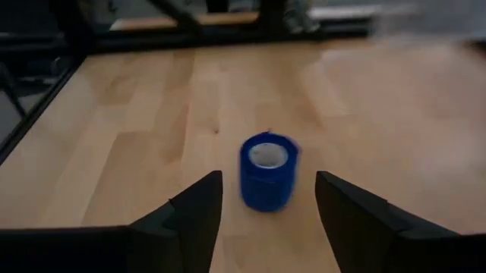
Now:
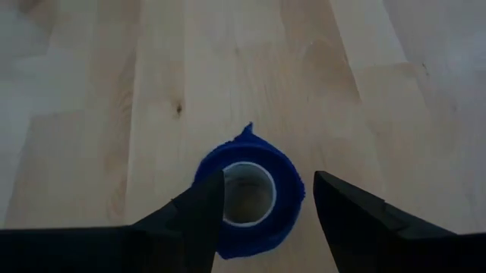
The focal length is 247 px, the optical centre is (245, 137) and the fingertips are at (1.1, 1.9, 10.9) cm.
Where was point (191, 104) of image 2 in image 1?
[225, 129]
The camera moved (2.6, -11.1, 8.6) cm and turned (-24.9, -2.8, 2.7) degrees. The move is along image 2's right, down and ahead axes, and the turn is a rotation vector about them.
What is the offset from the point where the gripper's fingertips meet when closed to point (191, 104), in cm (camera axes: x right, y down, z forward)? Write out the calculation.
Same point in image 1: (225, 129)
Lens distortion: small
Without the rotation = (225, 129) rotated by (24.9, 2.8, -2.7) degrees = (233, 14)
Disparity in y = 14 − 104 = -90 px
Pixels from centre = 14 − 137 = -123 px
Depth = (focal length × move down − pixels from centre × move ahead) ÷ disparity = (247 × (-11.1) − (-123) × 8.6) ÷ (-90) = (-2741.7 − (-1057.8)) ÷ (-90) = -1683.9 ÷ (-90) = 18.7 cm
Right of the camera = (x − centre x) × depth ÷ focal length = (191 − 245) × 18.7 ÷ 247 = -4.1 cm
Down from the camera = (y − centre y) × depth ÷ focal length = (104 − 137) × 18.7 ÷ 247 = -2.5 cm
Offset = (right, down, depth) − fingertips = (-4.1, -2.5, 18.7) − (1.1, 1.9, 10.9) = (-5.2, -4.4, 7.8) cm
Would closing now pinch that exact spot? no
